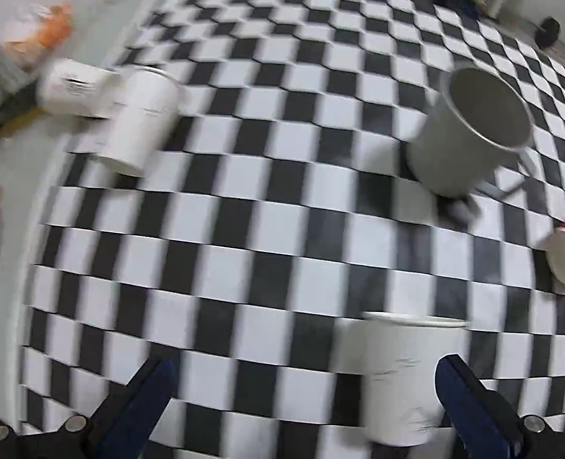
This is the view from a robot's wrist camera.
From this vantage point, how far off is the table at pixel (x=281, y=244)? about 10.3 in
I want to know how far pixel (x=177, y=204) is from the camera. about 10.9 in
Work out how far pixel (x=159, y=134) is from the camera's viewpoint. about 11.3 in
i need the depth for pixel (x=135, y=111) about 10.3 in
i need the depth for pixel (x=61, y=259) about 10.4 in
